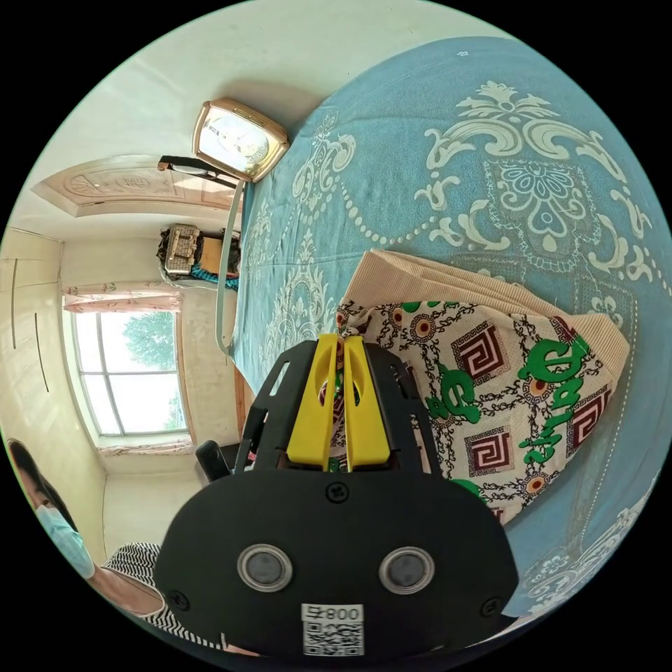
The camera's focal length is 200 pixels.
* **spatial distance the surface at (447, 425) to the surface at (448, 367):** 70mm.
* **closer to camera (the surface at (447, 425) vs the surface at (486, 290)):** The surface at (486, 290).
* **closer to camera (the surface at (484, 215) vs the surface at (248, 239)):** The surface at (484, 215).
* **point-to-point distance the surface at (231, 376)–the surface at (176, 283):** 1998mm.
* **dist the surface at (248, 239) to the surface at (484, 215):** 1053mm.
